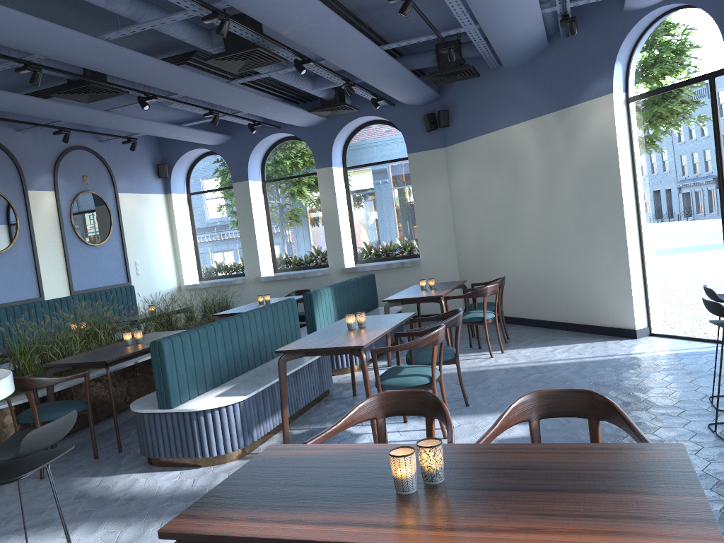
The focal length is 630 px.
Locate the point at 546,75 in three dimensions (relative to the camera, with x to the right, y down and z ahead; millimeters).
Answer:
(2229, -2365, 7558)

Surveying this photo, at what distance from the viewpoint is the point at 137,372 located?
6738 millimetres

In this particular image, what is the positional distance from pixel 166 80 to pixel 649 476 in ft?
20.5

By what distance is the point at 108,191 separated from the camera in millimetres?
10099

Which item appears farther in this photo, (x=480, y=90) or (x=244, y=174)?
(x=244, y=174)

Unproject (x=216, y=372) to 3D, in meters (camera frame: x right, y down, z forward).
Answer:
(-1.16, 0.81, 5.01)

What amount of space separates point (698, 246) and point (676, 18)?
2.26 metres

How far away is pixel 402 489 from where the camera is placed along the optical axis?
1818mm

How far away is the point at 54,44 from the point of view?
519 cm

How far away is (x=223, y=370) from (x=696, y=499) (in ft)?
13.3

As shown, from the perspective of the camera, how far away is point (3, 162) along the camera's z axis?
832cm

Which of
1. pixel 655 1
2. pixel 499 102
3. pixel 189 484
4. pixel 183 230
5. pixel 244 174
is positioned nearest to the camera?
pixel 189 484

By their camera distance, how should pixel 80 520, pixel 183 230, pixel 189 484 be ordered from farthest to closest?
pixel 183 230 > pixel 189 484 > pixel 80 520

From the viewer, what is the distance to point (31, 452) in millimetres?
2361

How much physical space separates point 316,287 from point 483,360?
4473 millimetres

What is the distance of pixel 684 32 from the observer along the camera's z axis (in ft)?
20.1

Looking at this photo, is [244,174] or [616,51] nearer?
[616,51]

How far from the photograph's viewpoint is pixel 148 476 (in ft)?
14.6

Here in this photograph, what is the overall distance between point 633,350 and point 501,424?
14.8 feet

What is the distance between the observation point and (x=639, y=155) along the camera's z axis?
6.78m

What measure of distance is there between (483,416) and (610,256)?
10.4ft

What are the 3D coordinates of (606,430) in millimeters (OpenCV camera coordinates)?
(1649, 1073, 4220)
